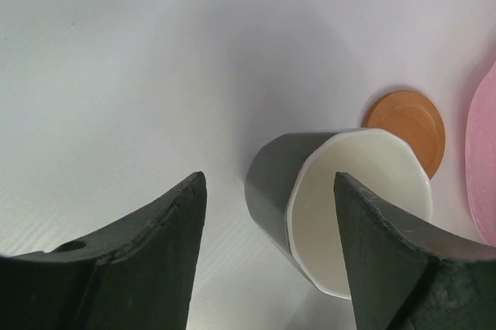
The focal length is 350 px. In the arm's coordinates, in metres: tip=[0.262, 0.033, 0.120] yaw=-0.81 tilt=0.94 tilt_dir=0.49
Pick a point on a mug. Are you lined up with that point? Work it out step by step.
Mug: pixel (298, 161)
Where the gripper would land, going straight down: (218, 164)
Gap right in the picture ~ 0.018 m
Gap up in the picture ~ 0.008 m
Picture right, in the arm's axes = (cos(yaw), sin(yaw)) = (cos(-0.81), sin(-0.81)) = (0.689, -0.724)
Picture up, in the arm's axes = (-sin(yaw), cos(yaw)) = (0.724, 0.689)
Move = gap right * picture right + gap up * picture up = 0.018 * (0.689, -0.724) + 0.008 * (0.724, 0.689) = (0.018, -0.008) m
Target = tip + move = (0.262, 0.033) + (0.018, -0.008) = (0.280, 0.025) m
Length of the move = sqrt(0.018**2 + (-0.008)**2) = 0.01970 m
Lined up (within 0.02 m)? 0.01970 < 0.02, so yes
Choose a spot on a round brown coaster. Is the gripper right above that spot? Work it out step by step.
Round brown coaster: pixel (403, 113)
Where the gripper would land, going straight down: (218, 164)
Gap right in the picture ~ 0.161 m
Gap up in the picture ~ 0.041 m
Picture right, in the arm's axes = (cos(yaw), sin(yaw)) = (cos(-0.81), sin(-0.81)) = (0.689, -0.724)
Picture up, in the arm's axes = (-sin(yaw), cos(yaw)) = (0.724, 0.689)
Move = gap right * picture right + gap up * picture up = 0.161 * (0.689, -0.724) + 0.041 * (0.724, 0.689) = (0.141, -0.088) m
Target = tip + move = (0.262, 0.033) + (0.141, -0.088) = (0.403, -0.055) m
Length of the move = sqrt(0.141**2 + (-0.088)**2) = 0.166 m
Lined up (within 0.02 m)? 0.166 >= 0.02, so no
